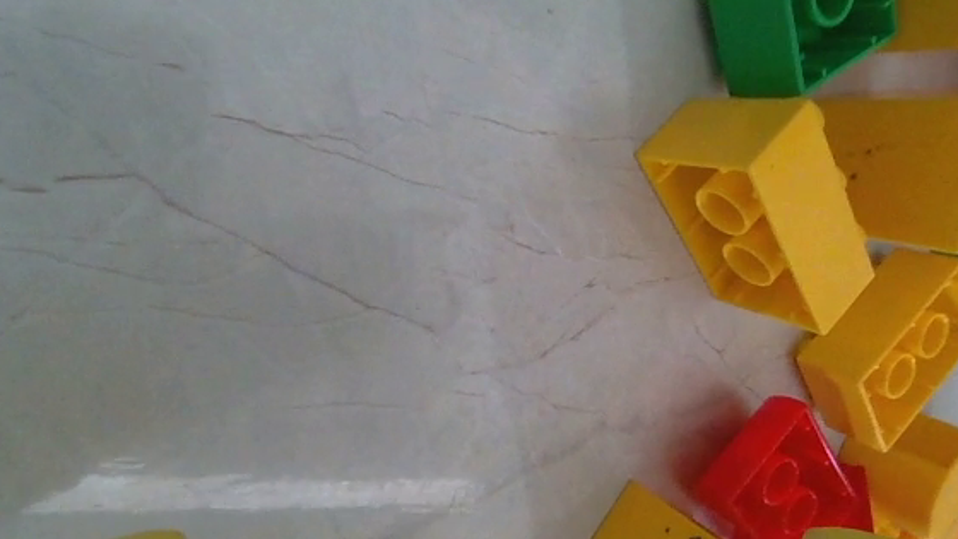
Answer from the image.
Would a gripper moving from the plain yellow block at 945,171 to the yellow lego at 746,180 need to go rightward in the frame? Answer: No
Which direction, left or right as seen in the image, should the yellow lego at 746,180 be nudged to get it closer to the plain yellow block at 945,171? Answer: Right
